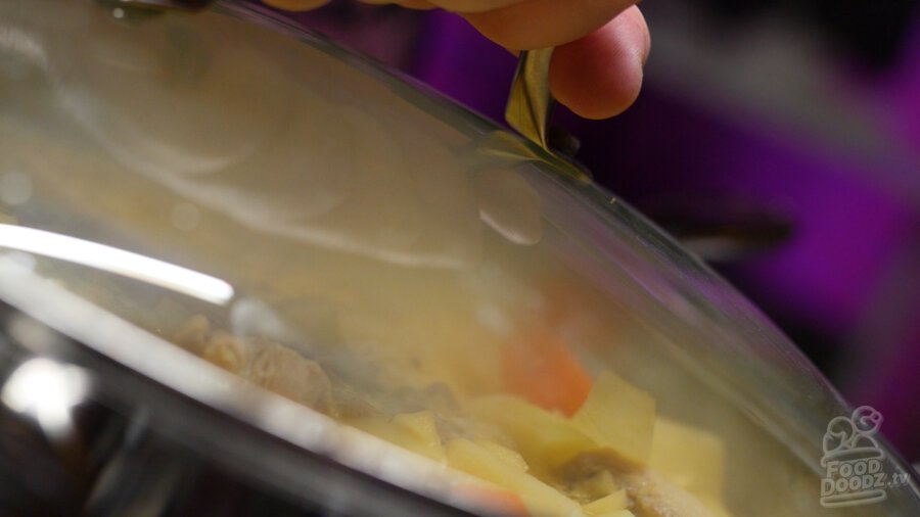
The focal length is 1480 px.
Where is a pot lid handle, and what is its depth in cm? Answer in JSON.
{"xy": [531, 97], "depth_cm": 42.6}
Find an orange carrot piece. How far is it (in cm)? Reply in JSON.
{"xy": [545, 373], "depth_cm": 35.1}
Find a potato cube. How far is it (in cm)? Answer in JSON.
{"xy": [533, 430], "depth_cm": 33.4}
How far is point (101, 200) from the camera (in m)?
0.32
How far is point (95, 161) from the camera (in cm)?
33.2
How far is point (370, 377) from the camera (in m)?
0.32
